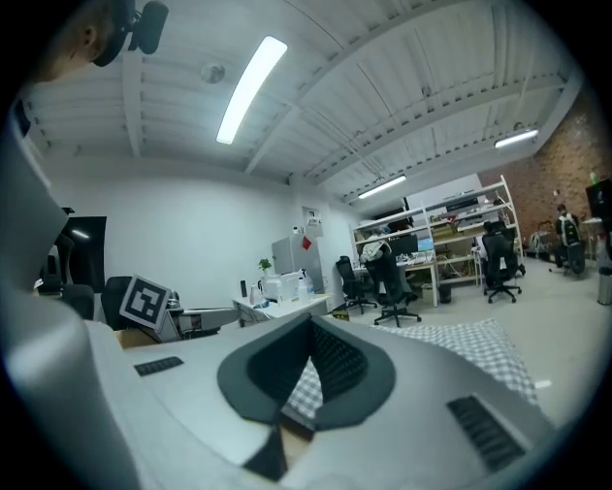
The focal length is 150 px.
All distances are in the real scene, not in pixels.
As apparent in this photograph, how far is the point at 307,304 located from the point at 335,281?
1825 mm

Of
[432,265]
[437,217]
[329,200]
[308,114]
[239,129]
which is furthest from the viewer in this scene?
[329,200]

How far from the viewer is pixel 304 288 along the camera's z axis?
117.0 centimetres

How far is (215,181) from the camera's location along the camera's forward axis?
6.136 feet

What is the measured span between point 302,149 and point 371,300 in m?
3.30

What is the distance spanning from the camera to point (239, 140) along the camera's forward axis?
67.17 inches

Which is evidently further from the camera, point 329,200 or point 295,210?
point 329,200

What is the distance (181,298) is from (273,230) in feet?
5.32

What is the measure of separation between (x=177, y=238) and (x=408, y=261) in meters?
3.72

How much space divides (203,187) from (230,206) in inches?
18.72

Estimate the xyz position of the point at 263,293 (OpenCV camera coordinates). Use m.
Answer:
(-0.469, 0.533, 1.523)

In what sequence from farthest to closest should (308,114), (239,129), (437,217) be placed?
(437,217) → (239,129) → (308,114)

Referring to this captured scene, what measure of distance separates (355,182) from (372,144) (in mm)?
1431

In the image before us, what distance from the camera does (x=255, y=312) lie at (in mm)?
1817

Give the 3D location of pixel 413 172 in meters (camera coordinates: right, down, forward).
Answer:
(2.552, -1.732, 2.772)

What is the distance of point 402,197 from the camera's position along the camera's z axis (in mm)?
3457

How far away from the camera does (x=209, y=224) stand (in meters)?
1.73

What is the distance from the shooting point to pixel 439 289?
1912 mm

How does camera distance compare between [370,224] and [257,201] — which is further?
[370,224]

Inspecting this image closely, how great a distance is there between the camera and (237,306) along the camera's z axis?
5.774 feet

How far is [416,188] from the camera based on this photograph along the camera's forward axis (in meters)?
3.07

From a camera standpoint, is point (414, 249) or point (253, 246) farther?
point (414, 249)

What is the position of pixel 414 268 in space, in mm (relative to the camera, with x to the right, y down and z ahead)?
(1786, 385, 2053)
